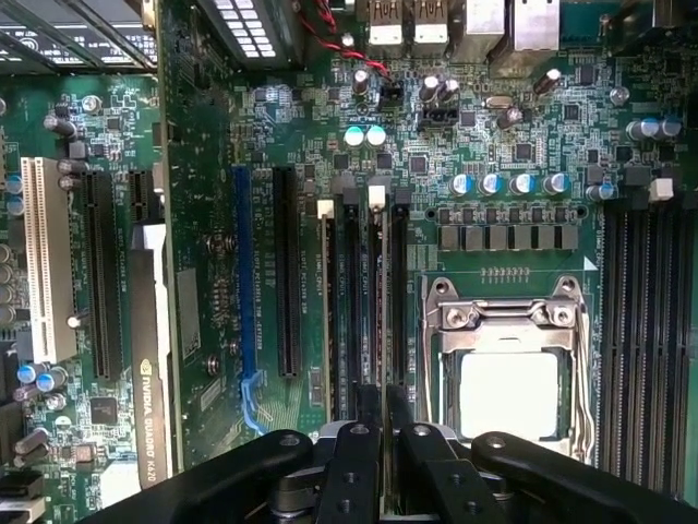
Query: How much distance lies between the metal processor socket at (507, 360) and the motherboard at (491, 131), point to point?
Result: 100 millimeters.
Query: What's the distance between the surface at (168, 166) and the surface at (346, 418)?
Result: 129 millimeters.
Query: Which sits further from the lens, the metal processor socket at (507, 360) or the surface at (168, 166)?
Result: The metal processor socket at (507, 360).
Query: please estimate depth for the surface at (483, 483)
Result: 82 millimeters.
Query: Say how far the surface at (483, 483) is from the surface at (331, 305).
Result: 109 millimeters.
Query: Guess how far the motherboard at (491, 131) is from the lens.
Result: 185 millimeters.
